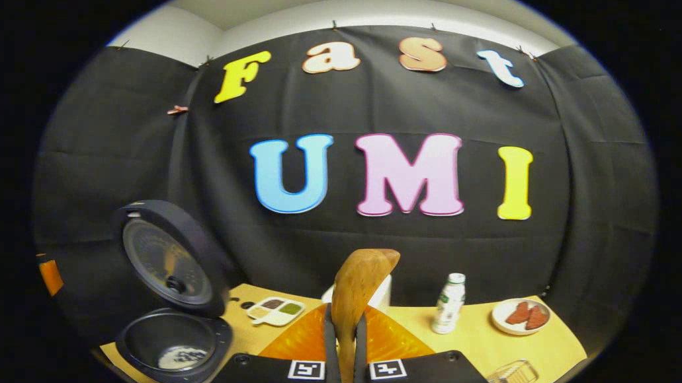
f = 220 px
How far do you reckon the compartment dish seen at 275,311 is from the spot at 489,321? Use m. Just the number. 0.646
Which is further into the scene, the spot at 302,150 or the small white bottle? spot at 302,150
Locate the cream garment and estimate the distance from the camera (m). cream garment not visible
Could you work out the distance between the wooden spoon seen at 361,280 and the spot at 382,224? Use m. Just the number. 0.595
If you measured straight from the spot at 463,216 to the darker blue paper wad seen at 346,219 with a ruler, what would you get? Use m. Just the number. not in the image
